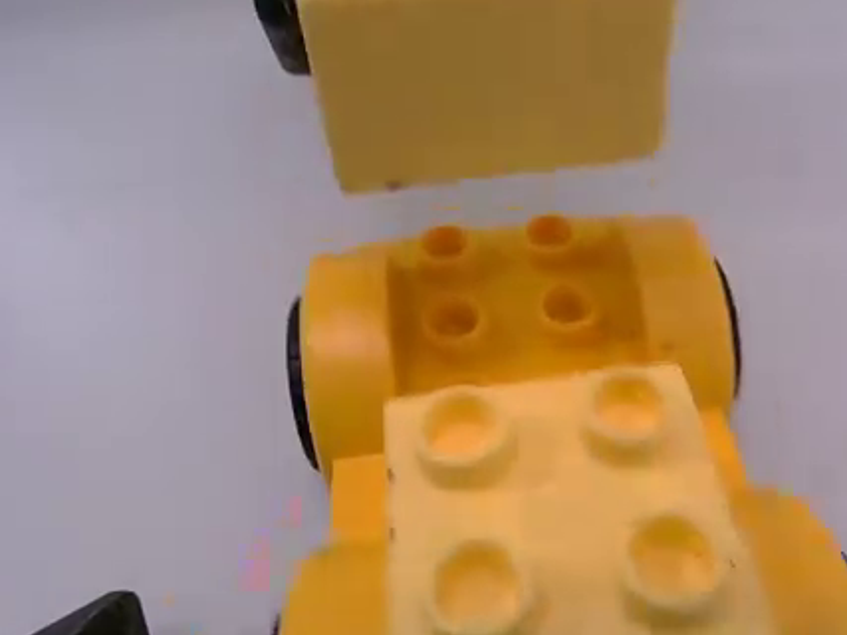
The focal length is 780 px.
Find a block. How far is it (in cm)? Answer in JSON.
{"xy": [486, 10], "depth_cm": 6.7}
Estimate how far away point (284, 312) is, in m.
0.145
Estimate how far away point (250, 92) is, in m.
0.198
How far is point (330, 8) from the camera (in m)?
0.065
